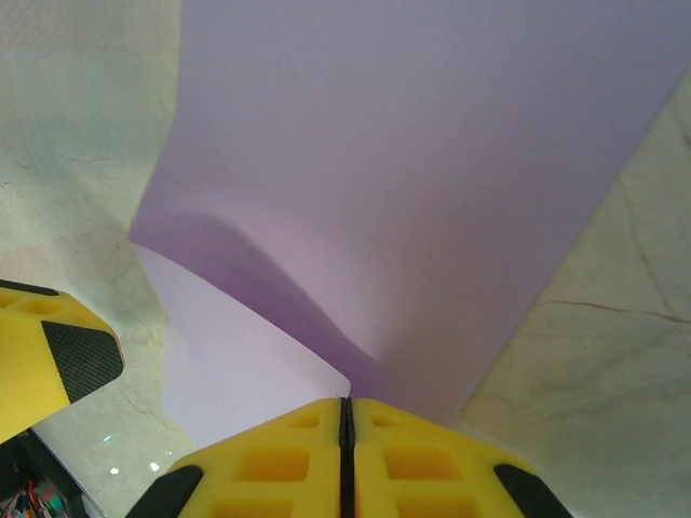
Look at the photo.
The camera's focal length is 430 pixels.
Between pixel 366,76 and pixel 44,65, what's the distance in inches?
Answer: 5.2
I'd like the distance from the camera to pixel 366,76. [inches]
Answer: 3.0
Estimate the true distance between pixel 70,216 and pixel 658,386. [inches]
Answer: 7.8
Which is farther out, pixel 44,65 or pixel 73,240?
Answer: pixel 73,240
